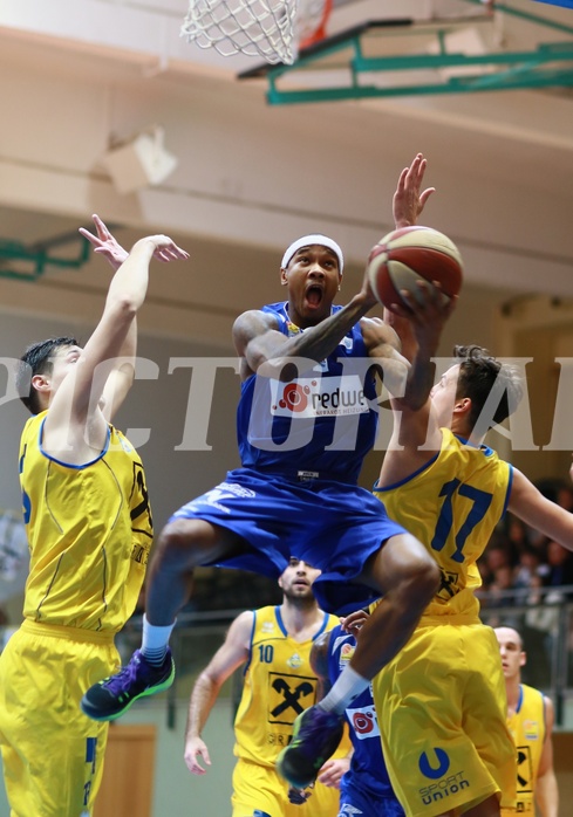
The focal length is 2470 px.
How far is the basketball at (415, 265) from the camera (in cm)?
887.9
